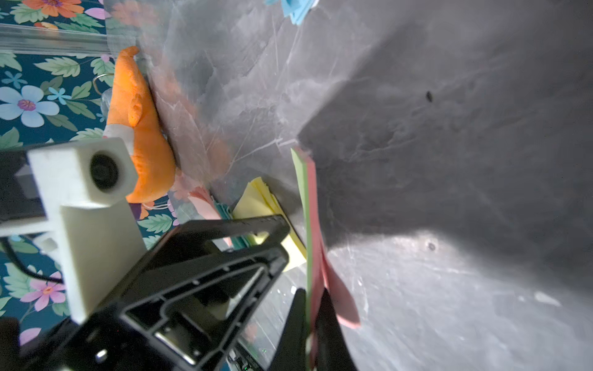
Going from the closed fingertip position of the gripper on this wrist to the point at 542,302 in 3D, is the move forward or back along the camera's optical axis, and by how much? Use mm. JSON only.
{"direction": "back", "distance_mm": 21}

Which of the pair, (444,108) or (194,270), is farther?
(194,270)

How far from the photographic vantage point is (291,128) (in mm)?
138

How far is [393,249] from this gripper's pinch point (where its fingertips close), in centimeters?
5.1

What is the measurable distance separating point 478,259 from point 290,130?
0.114 meters

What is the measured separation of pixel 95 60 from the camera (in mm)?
521

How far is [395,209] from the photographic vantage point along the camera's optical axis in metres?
0.103

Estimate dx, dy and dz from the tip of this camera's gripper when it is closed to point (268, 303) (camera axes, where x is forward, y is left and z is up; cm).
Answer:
(16.9, 4.8, -9.5)

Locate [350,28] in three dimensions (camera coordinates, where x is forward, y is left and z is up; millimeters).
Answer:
(93, -20, 63)

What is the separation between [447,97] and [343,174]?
5.8 cm

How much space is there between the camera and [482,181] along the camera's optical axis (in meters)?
0.076

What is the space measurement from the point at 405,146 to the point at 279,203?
11.2cm

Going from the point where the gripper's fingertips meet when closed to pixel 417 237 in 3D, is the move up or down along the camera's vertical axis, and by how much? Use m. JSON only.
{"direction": "up", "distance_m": 0.026}

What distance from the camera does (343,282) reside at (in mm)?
148

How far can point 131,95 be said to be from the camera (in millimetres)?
319

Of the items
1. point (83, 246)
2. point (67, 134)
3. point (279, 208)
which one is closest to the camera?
point (83, 246)

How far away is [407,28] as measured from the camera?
78 millimetres

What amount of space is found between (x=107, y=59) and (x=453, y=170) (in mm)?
782

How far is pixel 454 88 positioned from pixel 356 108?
0.040m

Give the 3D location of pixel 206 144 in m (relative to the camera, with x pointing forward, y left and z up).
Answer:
(0.252, 0.121, 0.041)

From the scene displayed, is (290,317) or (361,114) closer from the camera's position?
(290,317)

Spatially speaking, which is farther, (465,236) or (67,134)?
(67,134)

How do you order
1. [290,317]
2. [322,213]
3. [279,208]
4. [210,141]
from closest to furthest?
[290,317] < [322,213] < [279,208] < [210,141]

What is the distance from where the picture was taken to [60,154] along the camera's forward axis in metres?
0.087

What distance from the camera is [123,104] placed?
321 mm

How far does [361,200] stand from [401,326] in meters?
0.075

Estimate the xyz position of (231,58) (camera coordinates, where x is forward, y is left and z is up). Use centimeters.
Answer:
(16.3, 5.8, 9.0)
